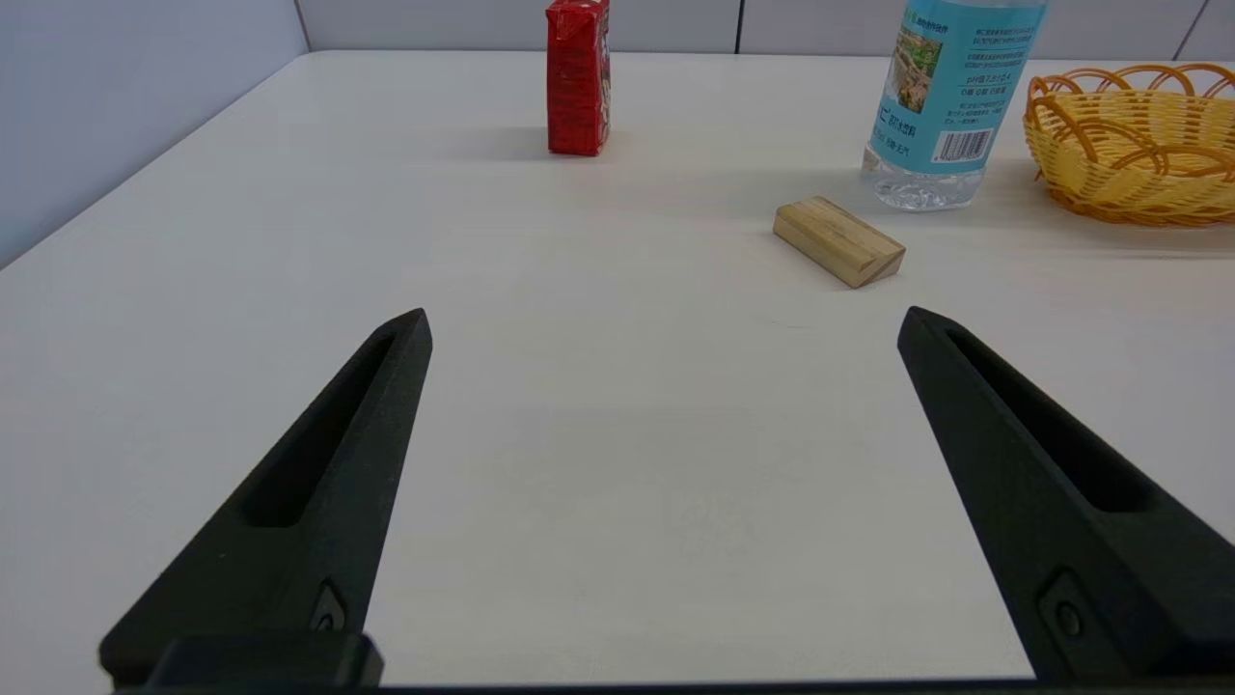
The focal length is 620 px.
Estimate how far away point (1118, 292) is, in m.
0.30
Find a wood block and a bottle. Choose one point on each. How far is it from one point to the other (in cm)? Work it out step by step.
Wood block: pixel (839, 242), depth ≈ 30.2 cm
Bottle: pixel (941, 107), depth ≈ 31.9 cm
Offset across the image ≈ 9.4 cm
Depth offset = 31.9 − 30.2 = 1.7 cm
Distance = √(offset across the image² + depth offset²) = √(9.4² + 1.7²) = 9.6 cm
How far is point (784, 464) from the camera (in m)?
0.22
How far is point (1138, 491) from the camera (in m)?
0.08
